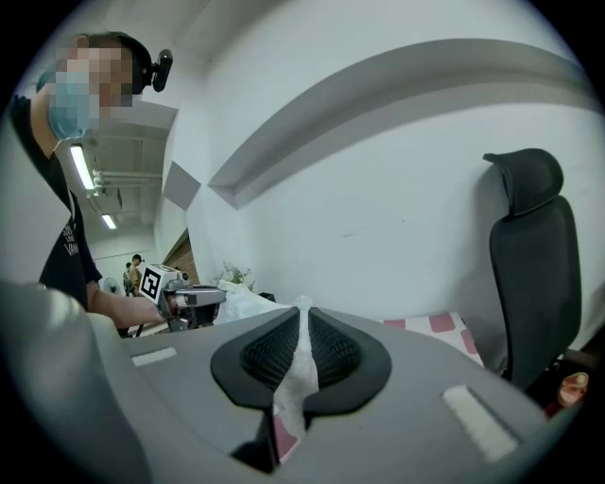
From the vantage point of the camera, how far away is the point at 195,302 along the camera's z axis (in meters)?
0.218

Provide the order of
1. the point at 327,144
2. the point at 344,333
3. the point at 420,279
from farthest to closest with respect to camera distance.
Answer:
the point at 327,144, the point at 420,279, the point at 344,333

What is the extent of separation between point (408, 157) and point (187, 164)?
0.972 m

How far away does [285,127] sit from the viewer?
0.444 meters

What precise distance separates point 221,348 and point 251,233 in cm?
73.2

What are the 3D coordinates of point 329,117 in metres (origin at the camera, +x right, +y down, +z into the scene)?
(0.095, -0.448, 0.430)

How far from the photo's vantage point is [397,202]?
373 millimetres

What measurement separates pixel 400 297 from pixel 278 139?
0.732 m

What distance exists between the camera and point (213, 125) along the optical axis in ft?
1.928

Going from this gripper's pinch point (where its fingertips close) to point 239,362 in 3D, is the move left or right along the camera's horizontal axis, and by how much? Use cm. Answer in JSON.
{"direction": "left", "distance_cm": 1.7}

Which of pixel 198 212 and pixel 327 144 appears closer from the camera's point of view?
pixel 327 144

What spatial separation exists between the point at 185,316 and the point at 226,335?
0.936 feet

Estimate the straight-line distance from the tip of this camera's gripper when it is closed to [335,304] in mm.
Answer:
474

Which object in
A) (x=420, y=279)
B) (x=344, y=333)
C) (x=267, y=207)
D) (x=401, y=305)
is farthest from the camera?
(x=267, y=207)

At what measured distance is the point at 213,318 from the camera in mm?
261

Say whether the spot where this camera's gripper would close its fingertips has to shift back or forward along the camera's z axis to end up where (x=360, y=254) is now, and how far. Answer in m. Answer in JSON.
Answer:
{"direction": "forward", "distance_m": 0.344}

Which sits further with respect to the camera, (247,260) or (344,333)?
(247,260)

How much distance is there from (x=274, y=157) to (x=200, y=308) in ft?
2.062

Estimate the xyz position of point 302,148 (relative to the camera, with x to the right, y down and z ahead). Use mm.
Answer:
(-4, -356, 511)

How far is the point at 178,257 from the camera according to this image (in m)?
1.963

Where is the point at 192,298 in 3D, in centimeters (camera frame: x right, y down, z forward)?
(-21.1, 11.3, 21.7)

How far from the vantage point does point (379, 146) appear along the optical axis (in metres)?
0.371

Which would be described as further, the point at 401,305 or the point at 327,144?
the point at 327,144

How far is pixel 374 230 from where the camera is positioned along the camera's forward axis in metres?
0.420

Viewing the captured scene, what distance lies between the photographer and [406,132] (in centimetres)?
31.8

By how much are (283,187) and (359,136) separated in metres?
0.355

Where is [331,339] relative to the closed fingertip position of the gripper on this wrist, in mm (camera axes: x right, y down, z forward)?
(23, 5, -36)
